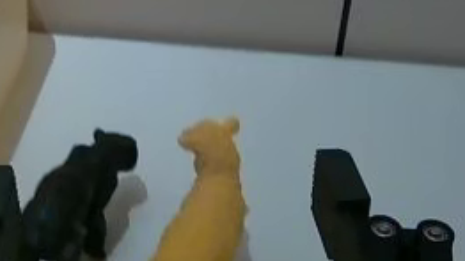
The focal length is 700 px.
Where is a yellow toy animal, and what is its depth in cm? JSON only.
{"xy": [196, 251], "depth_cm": 25.6}
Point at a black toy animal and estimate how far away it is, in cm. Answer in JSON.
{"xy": [63, 221], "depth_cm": 28.4}
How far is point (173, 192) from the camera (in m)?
0.359
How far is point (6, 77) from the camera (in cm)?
38.9
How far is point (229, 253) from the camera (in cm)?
26.6
